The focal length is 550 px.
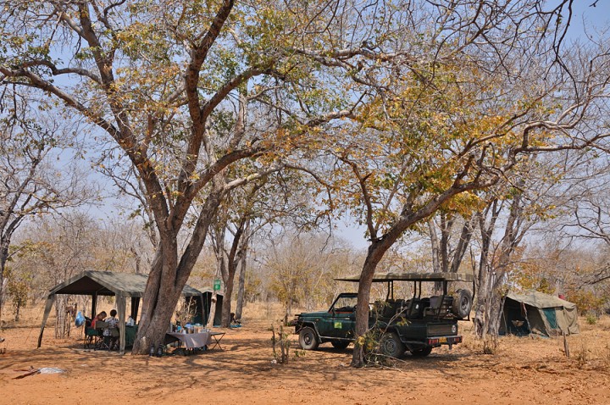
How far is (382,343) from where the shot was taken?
13680 mm

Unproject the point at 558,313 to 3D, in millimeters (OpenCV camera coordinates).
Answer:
(10714, 4704, 23016)

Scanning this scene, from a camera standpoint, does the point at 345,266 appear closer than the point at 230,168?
No

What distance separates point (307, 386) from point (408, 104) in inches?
230

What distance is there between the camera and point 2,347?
14.9 metres

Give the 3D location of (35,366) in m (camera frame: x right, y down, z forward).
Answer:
(-5.61, 3.41, 11.34)

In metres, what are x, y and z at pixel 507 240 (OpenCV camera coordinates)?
(6.92, 1.29, 18.59)

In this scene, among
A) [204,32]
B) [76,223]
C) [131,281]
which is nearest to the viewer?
[204,32]

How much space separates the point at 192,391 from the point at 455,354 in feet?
27.9

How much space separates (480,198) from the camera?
44.7ft

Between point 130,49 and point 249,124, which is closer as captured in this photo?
point 130,49

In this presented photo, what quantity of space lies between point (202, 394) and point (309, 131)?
5545 millimetres

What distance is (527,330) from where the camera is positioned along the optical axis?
898 inches

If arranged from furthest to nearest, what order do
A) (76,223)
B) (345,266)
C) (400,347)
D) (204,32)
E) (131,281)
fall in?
(345,266) → (76,223) → (131,281) → (400,347) → (204,32)

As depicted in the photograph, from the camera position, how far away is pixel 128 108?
1145 cm

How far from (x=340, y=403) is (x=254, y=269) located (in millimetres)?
51057

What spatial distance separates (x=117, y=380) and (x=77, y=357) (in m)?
3.91

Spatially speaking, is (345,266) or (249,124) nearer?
(249,124)

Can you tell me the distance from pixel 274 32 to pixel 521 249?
14676 mm

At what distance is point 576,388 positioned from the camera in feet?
31.5

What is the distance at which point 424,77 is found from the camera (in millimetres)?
10094

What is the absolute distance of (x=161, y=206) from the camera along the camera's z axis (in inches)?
546

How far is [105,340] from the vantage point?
15.8 m
